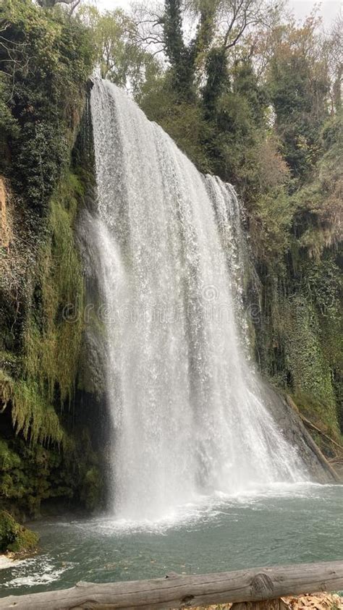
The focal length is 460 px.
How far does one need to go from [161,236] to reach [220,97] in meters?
10.9

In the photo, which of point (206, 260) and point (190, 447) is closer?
point (190, 447)

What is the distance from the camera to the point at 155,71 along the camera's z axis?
25.1m

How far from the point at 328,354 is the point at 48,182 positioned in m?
12.8

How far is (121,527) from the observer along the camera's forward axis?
315 inches

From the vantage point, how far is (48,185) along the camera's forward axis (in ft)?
31.3

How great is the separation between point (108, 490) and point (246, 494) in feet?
10.4

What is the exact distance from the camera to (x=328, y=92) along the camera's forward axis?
997 inches

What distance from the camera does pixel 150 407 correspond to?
1035 cm

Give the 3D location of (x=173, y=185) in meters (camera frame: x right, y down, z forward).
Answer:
(0.06, -3.67, 14.27)

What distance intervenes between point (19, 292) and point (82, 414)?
283 centimetres

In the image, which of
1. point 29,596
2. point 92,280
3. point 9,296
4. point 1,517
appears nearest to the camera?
point 29,596

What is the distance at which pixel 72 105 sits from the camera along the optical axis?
10.7 m

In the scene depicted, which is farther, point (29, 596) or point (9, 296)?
point (9, 296)

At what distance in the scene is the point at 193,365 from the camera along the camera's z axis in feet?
40.2

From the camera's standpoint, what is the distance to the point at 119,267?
11172 mm

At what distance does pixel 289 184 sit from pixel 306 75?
310 inches

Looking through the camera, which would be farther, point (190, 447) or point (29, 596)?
point (190, 447)

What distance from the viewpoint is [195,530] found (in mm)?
7520

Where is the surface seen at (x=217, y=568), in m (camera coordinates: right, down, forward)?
(0.58, 3.30, 5.81)

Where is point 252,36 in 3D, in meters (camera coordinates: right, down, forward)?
(4.62, -15.24, 26.34)

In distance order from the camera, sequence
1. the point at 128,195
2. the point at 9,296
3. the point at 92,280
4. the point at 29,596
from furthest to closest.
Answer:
the point at 128,195, the point at 92,280, the point at 9,296, the point at 29,596

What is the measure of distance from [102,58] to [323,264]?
54.3ft
